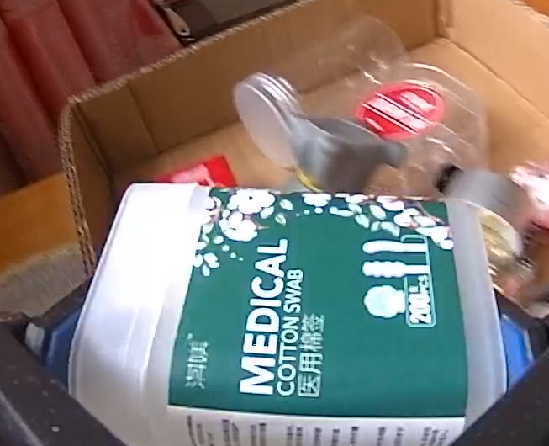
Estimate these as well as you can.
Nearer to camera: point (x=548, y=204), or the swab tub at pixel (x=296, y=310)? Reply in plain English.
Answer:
I'd say the swab tub at pixel (x=296, y=310).
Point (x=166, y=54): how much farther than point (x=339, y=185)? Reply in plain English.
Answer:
Depth difference is 76.8 cm.
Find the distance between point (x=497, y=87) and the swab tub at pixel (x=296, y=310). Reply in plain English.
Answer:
28.7 cm or so.
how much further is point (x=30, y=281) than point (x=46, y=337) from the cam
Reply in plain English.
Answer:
Roughly 23.2 cm farther from the camera.
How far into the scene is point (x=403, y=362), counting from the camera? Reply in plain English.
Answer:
It's about 11.0 cm away.
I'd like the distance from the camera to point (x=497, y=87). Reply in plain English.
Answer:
I'd estimate 35.5 cm.
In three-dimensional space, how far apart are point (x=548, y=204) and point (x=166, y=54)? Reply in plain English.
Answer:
They're about 86.4 cm apart.
